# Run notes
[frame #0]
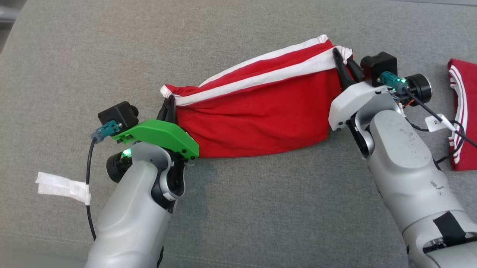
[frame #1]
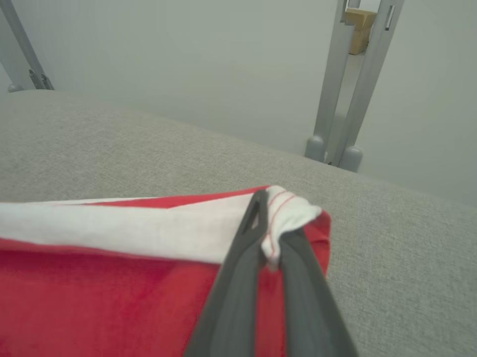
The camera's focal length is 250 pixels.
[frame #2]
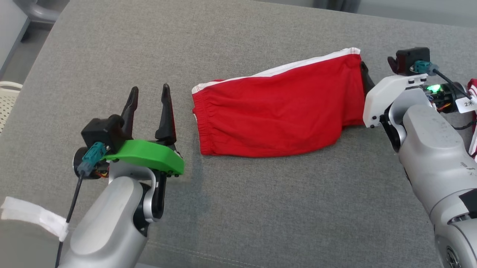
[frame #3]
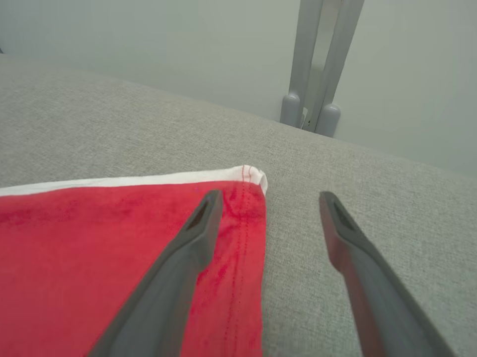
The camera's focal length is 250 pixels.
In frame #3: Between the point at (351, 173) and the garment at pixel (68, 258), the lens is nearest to the garment at pixel (68, 258).
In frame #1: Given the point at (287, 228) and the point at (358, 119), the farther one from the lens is the point at (358, 119).
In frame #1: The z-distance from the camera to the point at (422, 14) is 34 centimeters.
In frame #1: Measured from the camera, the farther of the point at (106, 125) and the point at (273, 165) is the point at (106, 125).
